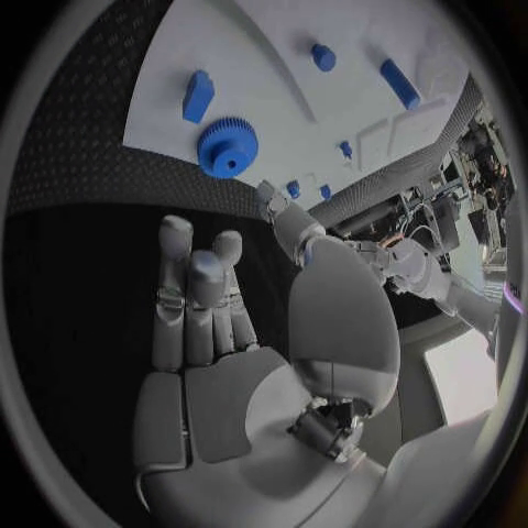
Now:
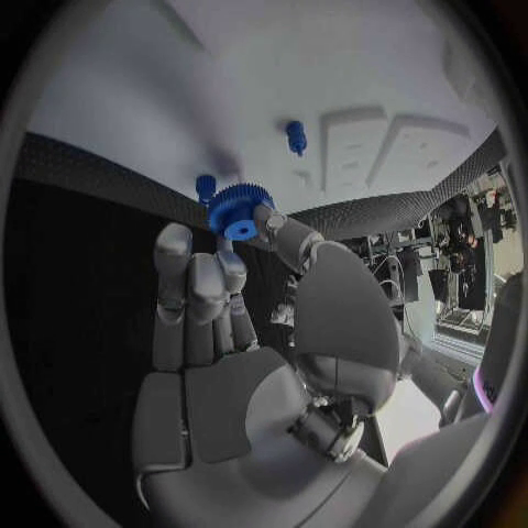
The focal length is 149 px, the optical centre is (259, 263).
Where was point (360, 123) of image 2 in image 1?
[376, 132]
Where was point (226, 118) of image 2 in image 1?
[312, 148]
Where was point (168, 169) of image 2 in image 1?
[272, 181]
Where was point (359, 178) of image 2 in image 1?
[380, 156]
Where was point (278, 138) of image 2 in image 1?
[335, 151]
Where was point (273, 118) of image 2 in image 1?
[334, 143]
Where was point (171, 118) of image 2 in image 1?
[286, 153]
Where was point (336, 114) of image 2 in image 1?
[363, 132]
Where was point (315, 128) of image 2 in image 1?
[353, 141]
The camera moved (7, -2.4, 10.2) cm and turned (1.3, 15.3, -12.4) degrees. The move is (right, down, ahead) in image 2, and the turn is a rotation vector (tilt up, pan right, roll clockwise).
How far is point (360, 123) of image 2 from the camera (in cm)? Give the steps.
Same point in image 1: (376, 132)
Lens distortion: too large to triangulate
Estimated depth: about 7.7 cm
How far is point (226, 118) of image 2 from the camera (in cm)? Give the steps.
Same point in image 1: (312, 148)
Lens distortion: too large to triangulate
Estimated depth: about 8.2 cm
